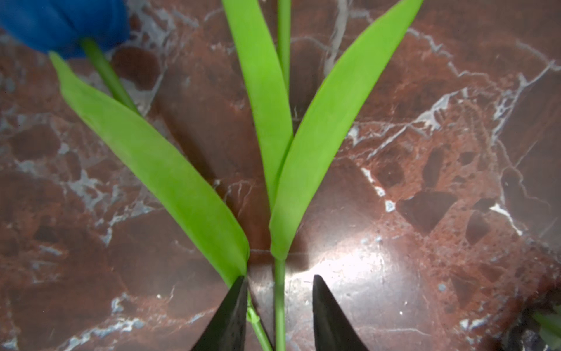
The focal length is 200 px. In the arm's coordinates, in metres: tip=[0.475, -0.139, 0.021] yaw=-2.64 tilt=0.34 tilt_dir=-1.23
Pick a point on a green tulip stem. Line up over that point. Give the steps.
Green tulip stem: pixel (279, 262)
Going straight down, the gripper lands at: (276, 276)
Offset right in the image: about 0.001 m
Offset up in the image: about 0.008 m
Image right, in the arm's axes = (cos(yaw), sin(yaw)) = (cos(-2.64), sin(-2.64)) = (-0.877, -0.481)
Image up, in the arm's axes = (-sin(yaw), cos(yaw)) = (0.481, -0.877)
Move = offset right * image right + offset up * image up = 0.001 * (-0.877, -0.481) + 0.008 * (0.481, -0.877) = (0.003, -0.007) m
Goal = tip + move = (0.475, -0.139) + (0.003, -0.007) = (0.478, -0.146) m
Length of the move = sqrt(0.003^2 + (-0.007)^2) = 0.008 m
Lined up to begin with (within 0.02 m)? 0.008 < 0.02, so yes
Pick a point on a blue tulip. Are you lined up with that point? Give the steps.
Blue tulip: pixel (69, 23)
Going straight down, the gripper lands at: (276, 276)
Offset right in the image: about -0.072 m
Offset up in the image: about 0.102 m
Image right, in the arm's axes = (cos(yaw), sin(yaw)) = (cos(-2.64), sin(-2.64)) = (-0.877, -0.481)
Image up, in the arm's axes = (-sin(yaw), cos(yaw)) = (0.481, -0.877)
Move = offset right * image right + offset up * image up = -0.072 * (-0.877, -0.481) + 0.102 * (0.481, -0.877) = (0.112, -0.055) m
Goal = tip + move = (0.475, -0.139) + (0.112, -0.055) = (0.587, -0.194) m
Length of the move = sqrt(0.112^2 + (-0.055)^2) = 0.125 m
Lined up (within 0.02 m)? 0.125 >= 0.02, so no
